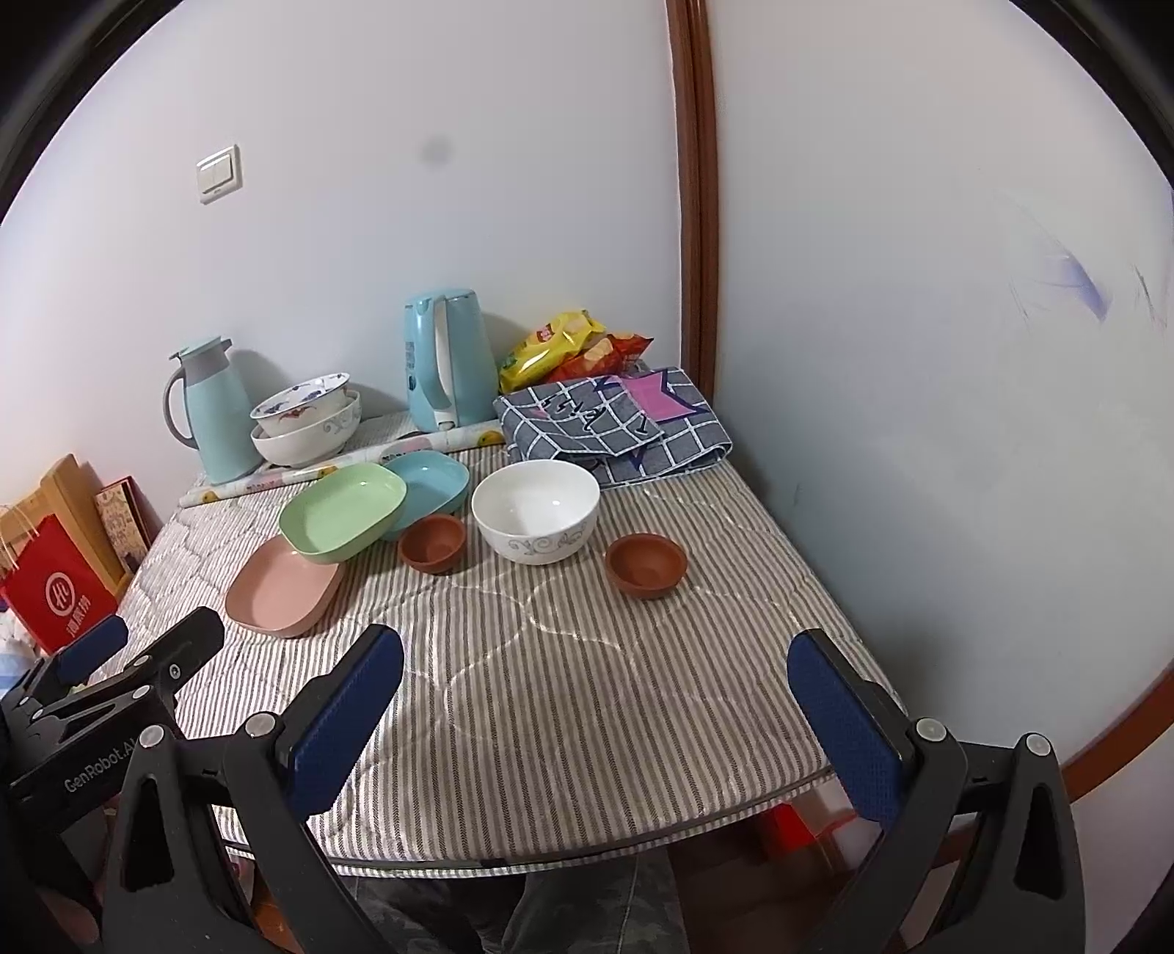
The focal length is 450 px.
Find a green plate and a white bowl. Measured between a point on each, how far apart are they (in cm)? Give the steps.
Green plate: at (344, 511), depth ≈ 45.5 cm
White bowl: at (536, 511), depth ≈ 46.2 cm
Offset in the image plane ≈ 22.3 cm
Depth offset = 46.2 - 45.5 = 0.7 cm
Total distance = sqrt(offset in the image plane^2 + depth offset^2) = sqrt(22.3^2 + 0.7^2) = 22.3 cm
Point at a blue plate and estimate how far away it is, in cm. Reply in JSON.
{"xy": [438, 481], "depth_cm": 53.6}
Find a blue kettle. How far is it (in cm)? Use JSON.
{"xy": [450, 359], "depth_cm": 57.7}
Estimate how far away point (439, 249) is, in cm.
61.1
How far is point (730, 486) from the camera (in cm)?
52.2
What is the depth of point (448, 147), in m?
0.517
